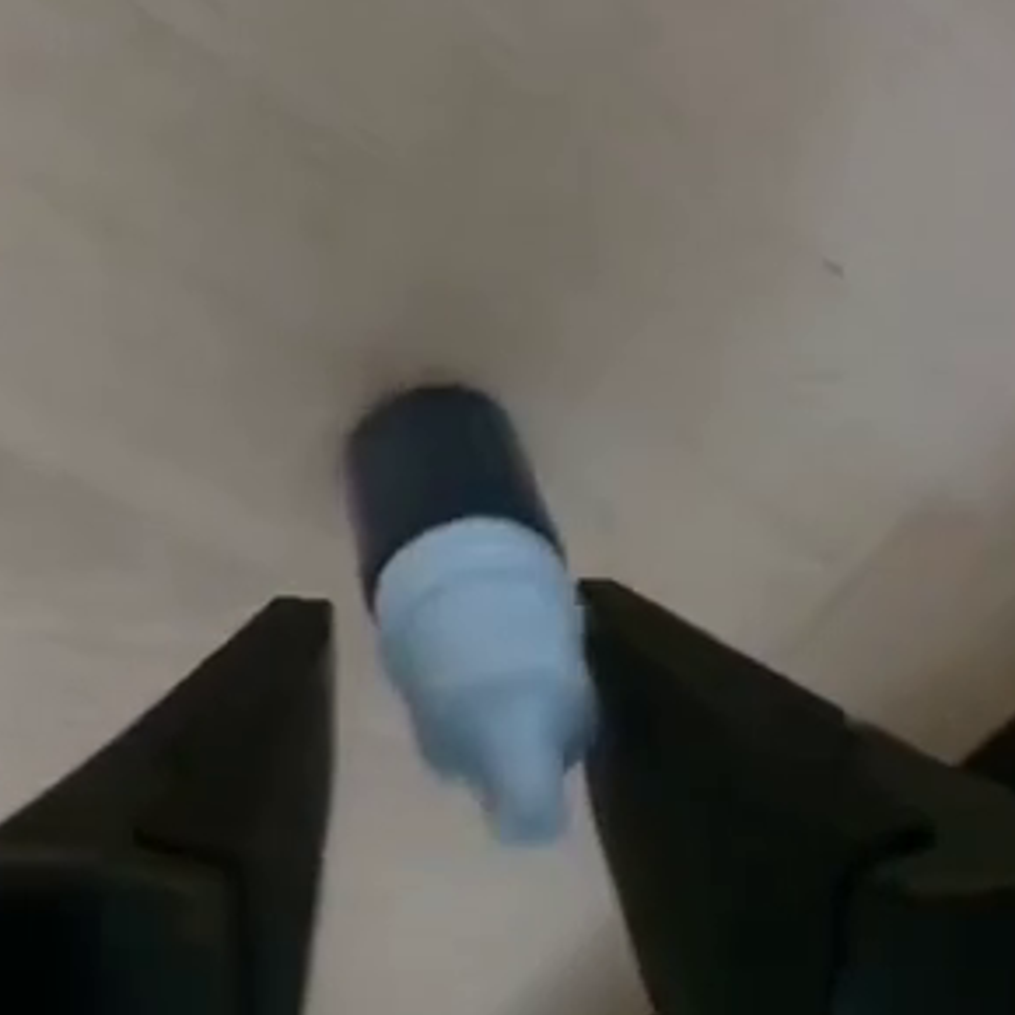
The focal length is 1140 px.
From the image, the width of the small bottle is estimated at 1.7 centimeters.
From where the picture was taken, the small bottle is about 9.6 centimeters away.
